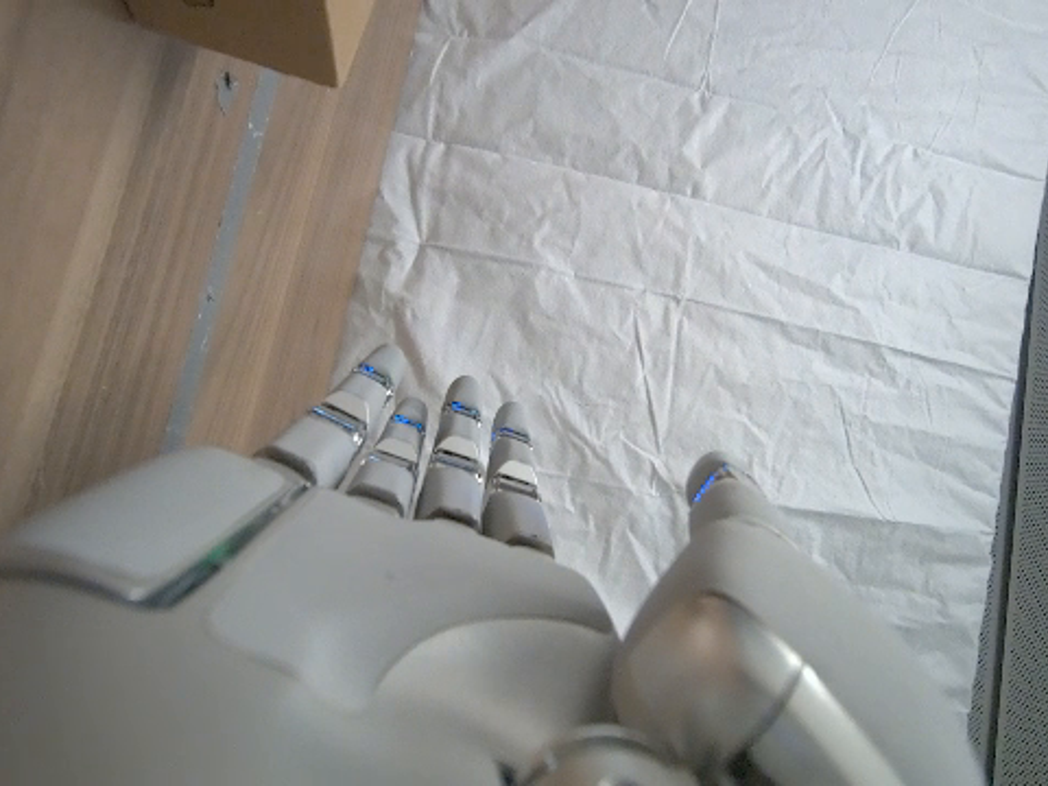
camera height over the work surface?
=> It's 5.0 in up.
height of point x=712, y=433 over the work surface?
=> It's 16.6 in up.
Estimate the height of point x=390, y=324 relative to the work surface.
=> It's 1.8 in up.
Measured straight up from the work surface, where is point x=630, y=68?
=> Its height is 9.6 in.
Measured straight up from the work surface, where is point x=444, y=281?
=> It's 3.6 in up.
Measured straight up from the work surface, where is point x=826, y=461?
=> It's 22.6 in up.
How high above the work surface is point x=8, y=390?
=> It's 0.0 in up.
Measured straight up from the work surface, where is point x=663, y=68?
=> It's 11.1 in up.
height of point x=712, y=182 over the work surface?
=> Its height is 14.4 in.
